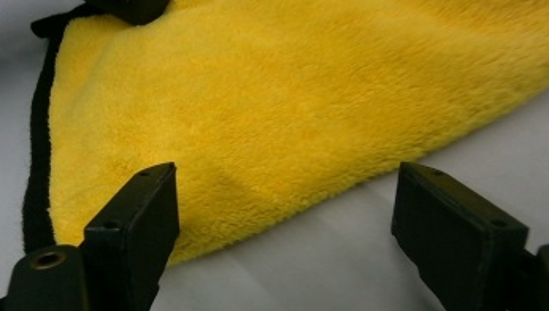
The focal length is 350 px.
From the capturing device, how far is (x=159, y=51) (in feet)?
0.491

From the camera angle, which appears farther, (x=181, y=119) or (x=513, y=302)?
(x=181, y=119)

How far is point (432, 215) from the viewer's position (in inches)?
2.97

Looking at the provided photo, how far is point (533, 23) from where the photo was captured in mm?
123

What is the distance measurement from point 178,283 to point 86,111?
83mm

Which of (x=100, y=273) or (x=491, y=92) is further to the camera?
(x=491, y=92)

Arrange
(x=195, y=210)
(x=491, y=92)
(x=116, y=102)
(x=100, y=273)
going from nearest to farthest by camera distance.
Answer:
(x=100, y=273) → (x=195, y=210) → (x=491, y=92) → (x=116, y=102)

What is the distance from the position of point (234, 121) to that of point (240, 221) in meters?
0.032

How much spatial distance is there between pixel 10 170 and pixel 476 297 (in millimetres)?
182

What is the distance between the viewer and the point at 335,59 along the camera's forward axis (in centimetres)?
13.3

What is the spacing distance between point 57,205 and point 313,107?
0.093 metres

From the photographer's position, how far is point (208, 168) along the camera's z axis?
0.098 metres

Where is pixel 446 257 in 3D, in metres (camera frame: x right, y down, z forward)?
(0.035, 0.021, 0.071)

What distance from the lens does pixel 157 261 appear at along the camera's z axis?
0.076 meters

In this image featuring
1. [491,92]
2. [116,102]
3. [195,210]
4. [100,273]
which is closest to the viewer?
[100,273]

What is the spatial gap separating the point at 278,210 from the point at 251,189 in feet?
0.050

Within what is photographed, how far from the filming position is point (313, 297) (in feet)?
0.347

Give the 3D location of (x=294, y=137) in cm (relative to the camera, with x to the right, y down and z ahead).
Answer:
(0.6, -0.6, 11.1)

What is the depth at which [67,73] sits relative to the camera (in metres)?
0.165

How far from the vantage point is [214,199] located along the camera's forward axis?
99 mm

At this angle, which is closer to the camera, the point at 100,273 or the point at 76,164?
the point at 100,273

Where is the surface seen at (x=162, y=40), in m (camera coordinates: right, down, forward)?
(-0.050, -0.052, 0.153)
